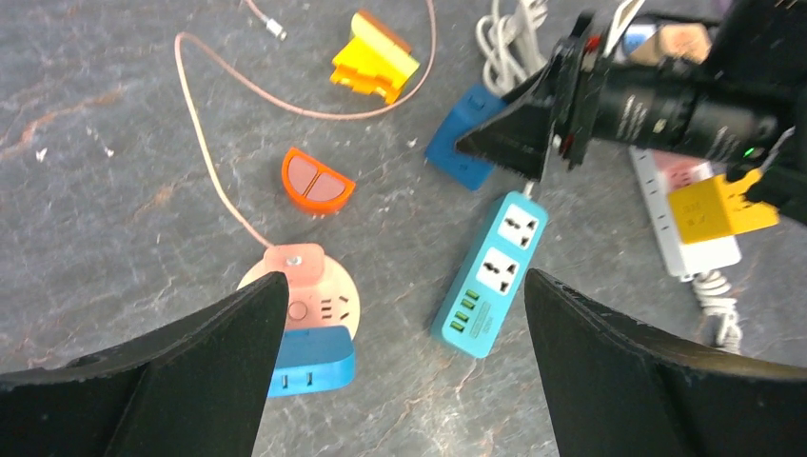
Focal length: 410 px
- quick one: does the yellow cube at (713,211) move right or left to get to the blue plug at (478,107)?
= left
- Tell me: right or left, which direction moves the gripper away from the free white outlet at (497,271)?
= left
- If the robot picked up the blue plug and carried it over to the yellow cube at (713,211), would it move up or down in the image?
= down
